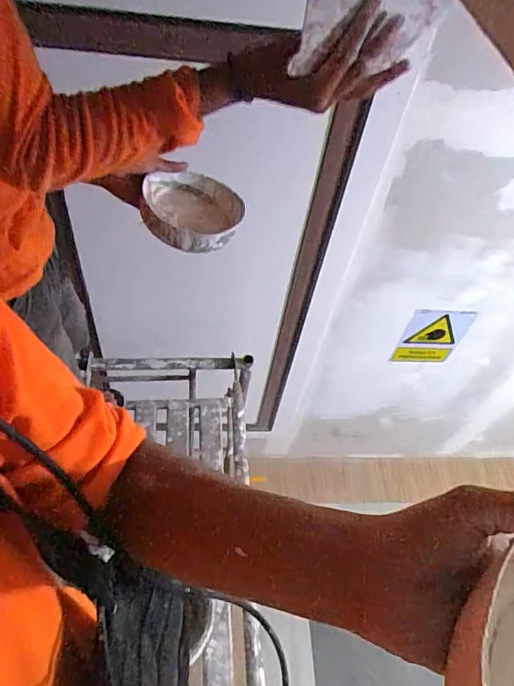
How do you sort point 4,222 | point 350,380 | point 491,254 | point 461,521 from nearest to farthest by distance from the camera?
point 461,521 < point 4,222 < point 491,254 < point 350,380

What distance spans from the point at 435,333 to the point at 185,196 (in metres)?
1.584

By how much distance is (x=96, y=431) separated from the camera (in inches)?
12.89

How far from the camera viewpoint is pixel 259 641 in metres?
1.138

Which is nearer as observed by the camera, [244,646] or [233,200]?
[233,200]

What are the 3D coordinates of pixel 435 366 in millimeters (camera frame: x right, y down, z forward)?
(919, 121, 2494)

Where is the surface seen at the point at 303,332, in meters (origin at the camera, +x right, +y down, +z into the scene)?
(0.222, -0.053, 2.337)

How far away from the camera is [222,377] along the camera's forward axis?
5.368ft

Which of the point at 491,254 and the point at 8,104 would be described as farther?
the point at 491,254

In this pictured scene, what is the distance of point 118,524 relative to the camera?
33.7 cm

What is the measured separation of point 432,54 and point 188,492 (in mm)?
1197

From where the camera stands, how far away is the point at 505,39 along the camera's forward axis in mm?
353

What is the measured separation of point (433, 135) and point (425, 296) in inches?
26.52

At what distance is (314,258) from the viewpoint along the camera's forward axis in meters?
2.102

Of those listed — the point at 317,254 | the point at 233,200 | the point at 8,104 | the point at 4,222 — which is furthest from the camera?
the point at 317,254

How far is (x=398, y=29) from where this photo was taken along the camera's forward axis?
448 mm

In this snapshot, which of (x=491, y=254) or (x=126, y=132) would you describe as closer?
(x=126, y=132)

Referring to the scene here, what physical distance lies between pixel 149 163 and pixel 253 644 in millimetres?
1072

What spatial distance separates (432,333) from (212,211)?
153.3 centimetres

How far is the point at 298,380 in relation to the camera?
244.9 centimetres

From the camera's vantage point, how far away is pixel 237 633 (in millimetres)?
1153

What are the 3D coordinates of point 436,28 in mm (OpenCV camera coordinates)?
(374, -655, 1012)

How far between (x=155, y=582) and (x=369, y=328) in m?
1.932
